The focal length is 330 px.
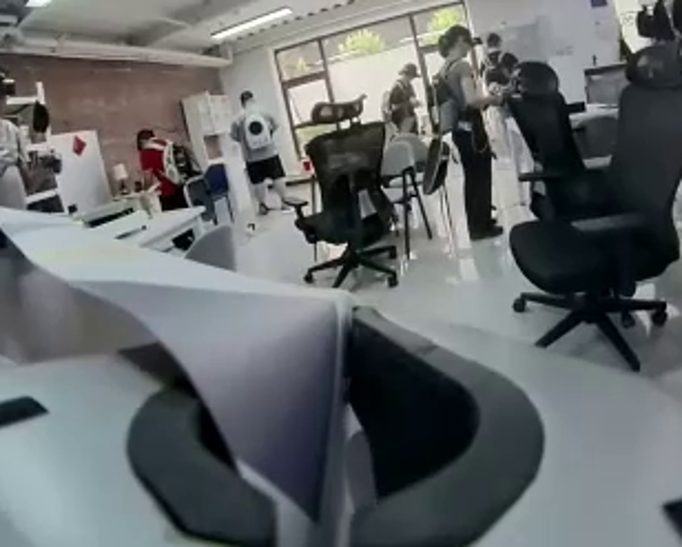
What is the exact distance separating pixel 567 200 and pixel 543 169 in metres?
0.183

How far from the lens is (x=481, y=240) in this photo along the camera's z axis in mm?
2302

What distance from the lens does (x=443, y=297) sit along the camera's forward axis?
72.72 inches

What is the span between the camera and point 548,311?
1492mm

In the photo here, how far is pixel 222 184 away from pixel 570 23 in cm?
541.3

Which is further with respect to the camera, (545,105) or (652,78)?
(545,105)

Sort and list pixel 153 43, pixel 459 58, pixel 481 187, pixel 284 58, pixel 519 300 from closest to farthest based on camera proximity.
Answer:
pixel 519 300, pixel 459 58, pixel 481 187, pixel 153 43, pixel 284 58

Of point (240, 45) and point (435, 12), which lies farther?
point (240, 45)

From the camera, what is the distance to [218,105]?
455.8 cm

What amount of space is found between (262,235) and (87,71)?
118.32 inches

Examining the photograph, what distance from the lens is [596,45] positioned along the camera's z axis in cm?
323.3

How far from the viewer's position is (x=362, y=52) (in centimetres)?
387.9

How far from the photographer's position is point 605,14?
2.944 metres

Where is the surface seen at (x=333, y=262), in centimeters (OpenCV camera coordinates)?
(-5.3, -7.2, 231.1)

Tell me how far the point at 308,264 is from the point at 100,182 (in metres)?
2.327

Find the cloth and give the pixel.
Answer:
(242,379)

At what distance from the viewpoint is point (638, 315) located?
123.9 cm

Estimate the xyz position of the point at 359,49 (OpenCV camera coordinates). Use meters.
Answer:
(0.257, -3.026, 3.866)
